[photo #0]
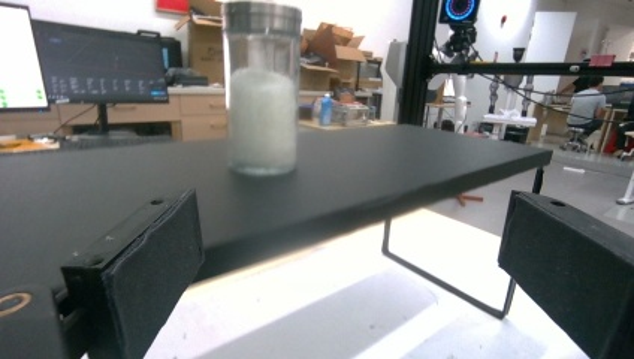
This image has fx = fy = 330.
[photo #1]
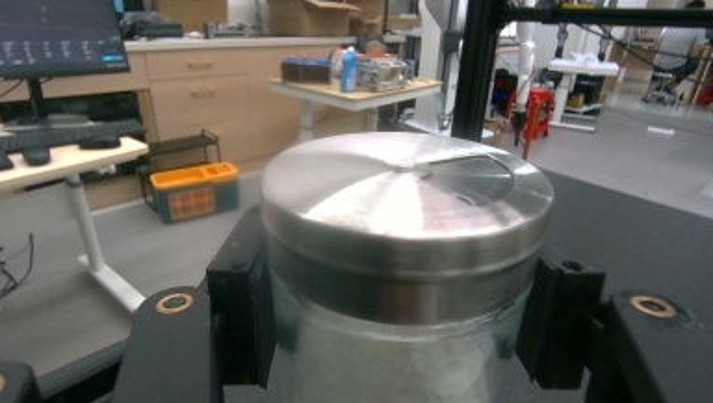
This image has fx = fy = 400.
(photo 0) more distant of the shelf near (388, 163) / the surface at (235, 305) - The surface at (235, 305).
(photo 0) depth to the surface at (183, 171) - 20.9 cm.
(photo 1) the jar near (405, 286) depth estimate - 6.1 cm.
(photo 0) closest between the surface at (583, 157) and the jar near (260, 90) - The jar near (260, 90).
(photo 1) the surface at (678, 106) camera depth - 483.9 cm.
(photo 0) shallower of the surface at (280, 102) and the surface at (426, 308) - The surface at (280, 102).
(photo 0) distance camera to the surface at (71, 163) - 21.8 cm.
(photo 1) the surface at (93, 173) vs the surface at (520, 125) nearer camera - The surface at (93, 173).
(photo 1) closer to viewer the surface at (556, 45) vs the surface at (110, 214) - The surface at (110, 214).
